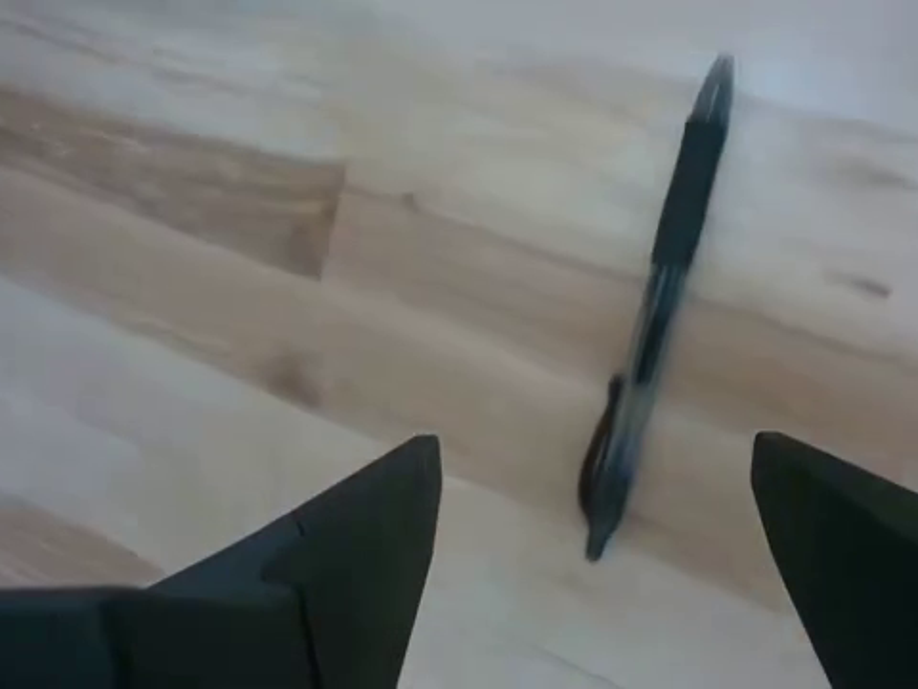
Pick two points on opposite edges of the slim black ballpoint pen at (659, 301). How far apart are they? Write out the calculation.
Actual size ~ 14.1 cm
Opposite edges: (587, 542), (732, 62)
Apparent size = sqrt((732 - 587)**2 + (542 - 62)**2) = 501 px
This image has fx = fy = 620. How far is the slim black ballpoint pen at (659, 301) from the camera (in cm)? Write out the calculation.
Depth = focal length * actual size / apparent size = 620 * 14.1 / 501 = 17.4 cm
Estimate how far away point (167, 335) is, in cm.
23.0
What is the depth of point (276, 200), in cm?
20.9
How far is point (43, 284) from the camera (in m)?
0.246
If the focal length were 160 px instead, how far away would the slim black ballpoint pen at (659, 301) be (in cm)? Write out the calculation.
Depth = focal length * actual size / apparent size = 160 * 14.1 / 501 = 4.5 cm
